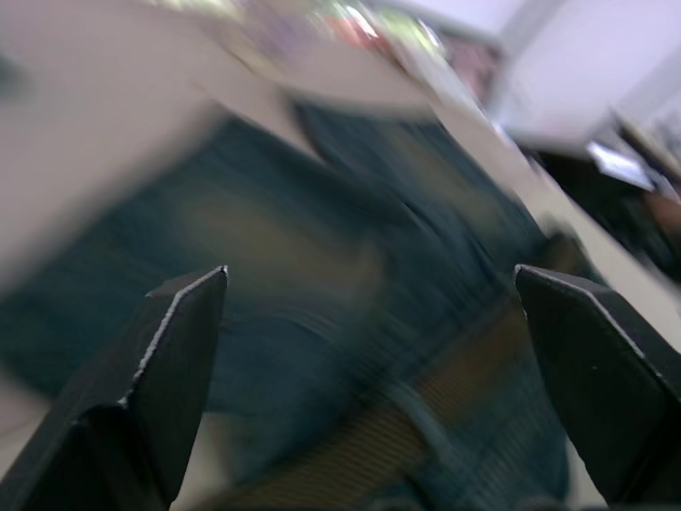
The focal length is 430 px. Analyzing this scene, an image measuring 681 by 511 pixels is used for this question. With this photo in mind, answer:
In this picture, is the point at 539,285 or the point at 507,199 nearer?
the point at 539,285

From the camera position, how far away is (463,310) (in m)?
0.34

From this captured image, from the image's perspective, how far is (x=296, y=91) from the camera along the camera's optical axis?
1.504 ft

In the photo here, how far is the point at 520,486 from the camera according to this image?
0.838 feet

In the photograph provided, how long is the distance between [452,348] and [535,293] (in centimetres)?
22.1

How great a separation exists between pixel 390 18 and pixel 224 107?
53.4 cm

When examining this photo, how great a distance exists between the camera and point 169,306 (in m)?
0.07

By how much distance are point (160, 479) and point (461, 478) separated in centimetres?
21.9

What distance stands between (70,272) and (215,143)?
0.530 ft

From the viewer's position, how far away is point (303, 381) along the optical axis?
23.4 cm

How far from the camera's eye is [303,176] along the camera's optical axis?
1.178 feet

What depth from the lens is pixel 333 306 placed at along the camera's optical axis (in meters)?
0.28

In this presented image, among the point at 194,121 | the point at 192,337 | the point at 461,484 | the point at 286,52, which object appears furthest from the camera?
the point at 286,52

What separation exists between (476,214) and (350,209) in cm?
17.9

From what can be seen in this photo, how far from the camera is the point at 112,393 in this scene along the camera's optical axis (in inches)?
2.24

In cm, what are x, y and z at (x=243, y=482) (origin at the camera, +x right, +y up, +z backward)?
(-4.3, -10.1, -18.9)

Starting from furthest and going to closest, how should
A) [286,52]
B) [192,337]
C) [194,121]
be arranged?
[286,52], [194,121], [192,337]

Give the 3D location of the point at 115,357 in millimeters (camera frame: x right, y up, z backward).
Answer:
(-33, -15, -62)

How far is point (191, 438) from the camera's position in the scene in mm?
77

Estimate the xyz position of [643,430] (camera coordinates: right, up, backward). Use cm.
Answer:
(4.5, -2.6, -6.3)

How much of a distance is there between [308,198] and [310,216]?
0.070ft

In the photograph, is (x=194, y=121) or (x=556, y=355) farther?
(x=194, y=121)

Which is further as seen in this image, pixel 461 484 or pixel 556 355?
pixel 461 484
